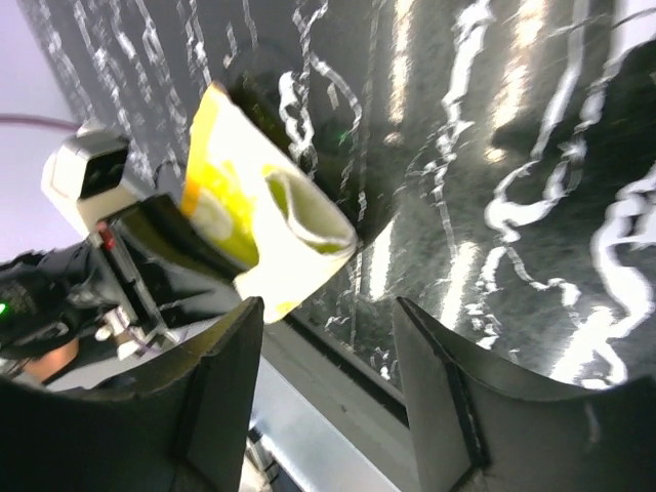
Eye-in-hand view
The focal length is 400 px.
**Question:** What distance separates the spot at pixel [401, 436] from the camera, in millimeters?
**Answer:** ~330 millimeters.

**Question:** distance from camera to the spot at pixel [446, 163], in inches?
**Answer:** ~6.6 inches.

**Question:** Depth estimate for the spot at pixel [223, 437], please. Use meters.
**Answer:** ~0.095 meters.

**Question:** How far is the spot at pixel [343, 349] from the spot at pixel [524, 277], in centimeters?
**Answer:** ~19.3 centimeters.

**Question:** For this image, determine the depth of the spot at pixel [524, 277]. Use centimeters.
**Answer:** ~16.7 centimeters.

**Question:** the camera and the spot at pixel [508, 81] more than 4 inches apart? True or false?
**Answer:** True.

